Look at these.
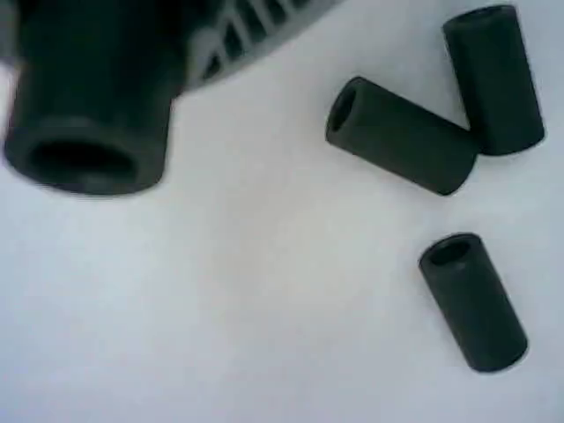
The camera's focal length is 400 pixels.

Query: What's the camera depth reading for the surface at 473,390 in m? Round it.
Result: 0.20 metres
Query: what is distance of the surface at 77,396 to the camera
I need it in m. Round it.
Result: 0.21 metres
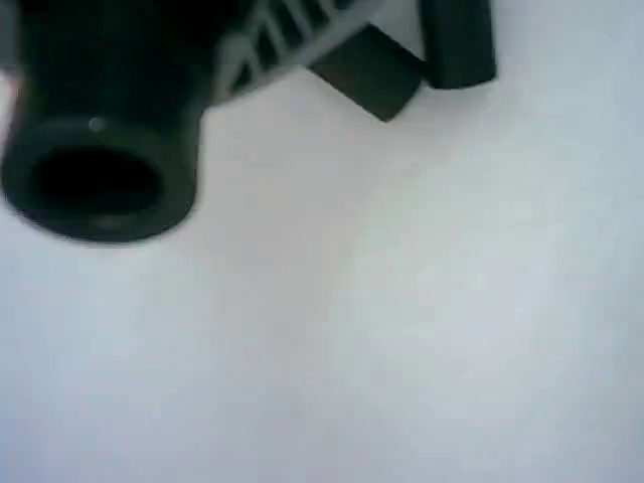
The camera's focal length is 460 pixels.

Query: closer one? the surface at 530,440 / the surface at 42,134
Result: the surface at 42,134
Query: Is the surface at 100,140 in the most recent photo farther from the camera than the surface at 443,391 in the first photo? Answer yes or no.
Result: no
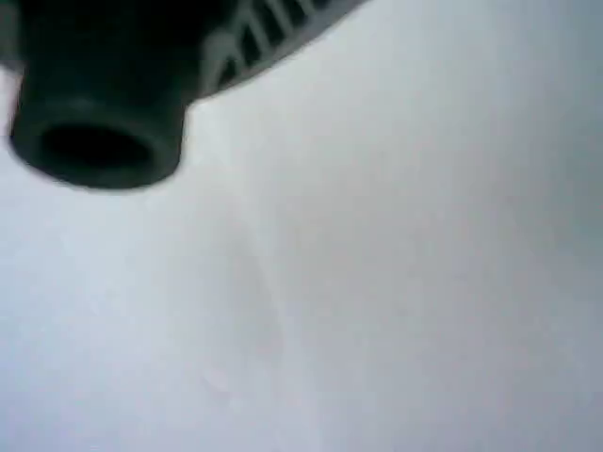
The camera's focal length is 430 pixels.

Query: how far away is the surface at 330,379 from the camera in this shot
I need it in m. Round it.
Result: 0.22 metres
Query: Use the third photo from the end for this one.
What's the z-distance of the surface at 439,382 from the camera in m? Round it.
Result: 0.20 metres
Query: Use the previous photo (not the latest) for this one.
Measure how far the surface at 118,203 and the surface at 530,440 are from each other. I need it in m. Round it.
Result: 0.24 metres
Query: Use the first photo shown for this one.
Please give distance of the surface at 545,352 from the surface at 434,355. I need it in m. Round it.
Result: 0.05 metres
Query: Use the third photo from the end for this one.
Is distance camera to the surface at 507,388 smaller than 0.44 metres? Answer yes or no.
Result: yes
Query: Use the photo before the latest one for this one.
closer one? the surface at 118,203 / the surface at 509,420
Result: the surface at 118,203
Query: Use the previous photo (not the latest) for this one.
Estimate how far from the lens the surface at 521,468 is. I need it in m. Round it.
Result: 0.23 metres
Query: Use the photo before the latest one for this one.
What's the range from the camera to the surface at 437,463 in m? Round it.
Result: 0.23 metres
